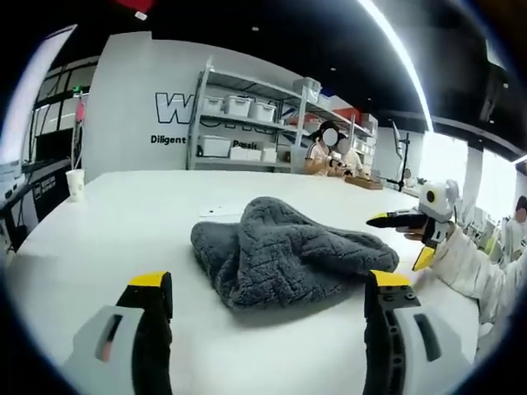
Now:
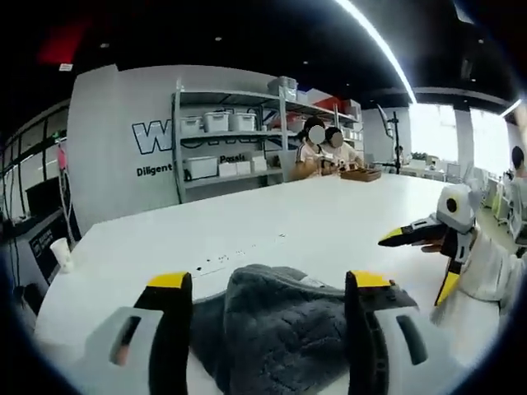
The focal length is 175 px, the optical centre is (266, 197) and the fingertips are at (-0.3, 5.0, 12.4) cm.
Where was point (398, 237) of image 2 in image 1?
[383, 219]
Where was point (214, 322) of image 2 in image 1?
[227, 239]
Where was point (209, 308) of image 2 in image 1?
[221, 229]
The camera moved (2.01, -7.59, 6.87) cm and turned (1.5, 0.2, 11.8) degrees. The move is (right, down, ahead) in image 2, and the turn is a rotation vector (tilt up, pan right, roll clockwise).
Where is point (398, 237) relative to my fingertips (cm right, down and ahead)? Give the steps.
Same point in image 1: (383, 219)
Lens distortion: too large to triangulate
Depth by eye: about 22.9 cm
Right of the camera: about 22.4 cm
Down from the camera: about 6.8 cm
Offset = (right, down, depth) - fingertips = (22.4, 6.8, 22.9) - (-0.3, 5.0, 12.4) = (22.7, 1.8, 10.5) cm
Is that point where the fingertips would close? no
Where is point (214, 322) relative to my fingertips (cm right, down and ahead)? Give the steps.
Same point in image 1: (227, 239)
Lens distortion: too large to triangulate
Depth by eye: about 16.1 cm
Right of the camera: about -6.2 cm
Down from the camera: about 14.9 cm
Offset = (right, down, depth) - fingertips = (-6.2, 14.9, 16.1) - (-0.3, 5.0, 12.4) = (-5.9, 9.9, 3.7) cm
Is that point where the fingertips would close? no
